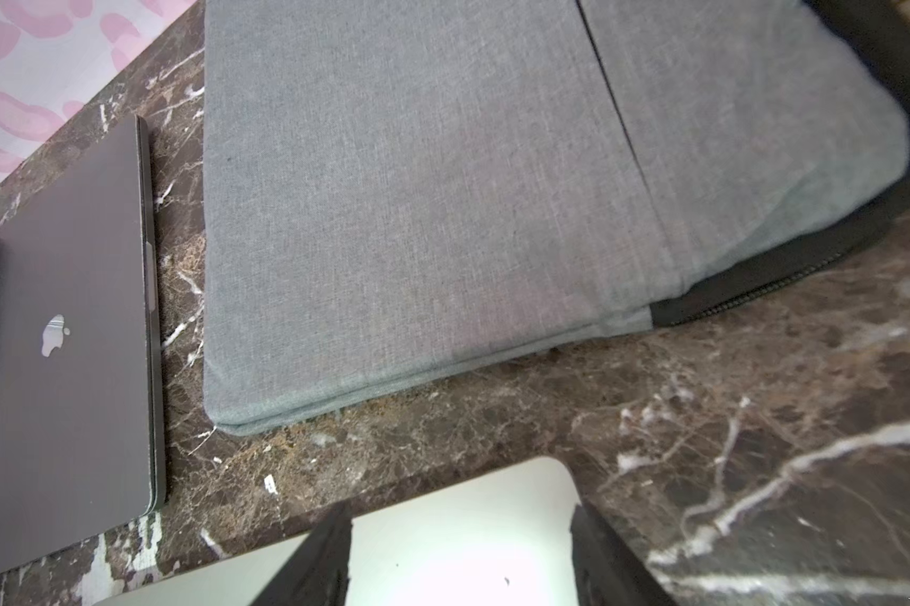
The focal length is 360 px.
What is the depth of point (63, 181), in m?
0.327
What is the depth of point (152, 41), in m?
0.373
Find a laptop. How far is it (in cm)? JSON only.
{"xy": [69, 451], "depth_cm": 25.1}
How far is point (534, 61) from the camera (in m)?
0.155
